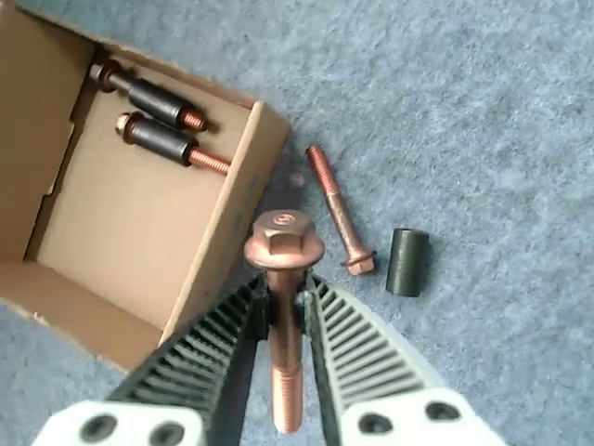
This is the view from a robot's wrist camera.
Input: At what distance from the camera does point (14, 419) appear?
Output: That's 29.1 centimetres.
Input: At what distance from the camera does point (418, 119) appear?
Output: That's 22.1 centimetres.
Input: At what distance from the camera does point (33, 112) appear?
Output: That's 24.0 centimetres.
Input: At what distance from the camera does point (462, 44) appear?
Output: That's 21.4 centimetres.
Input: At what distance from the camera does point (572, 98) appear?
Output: That's 20.5 centimetres.
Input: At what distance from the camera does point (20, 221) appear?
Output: That's 26.0 centimetres.
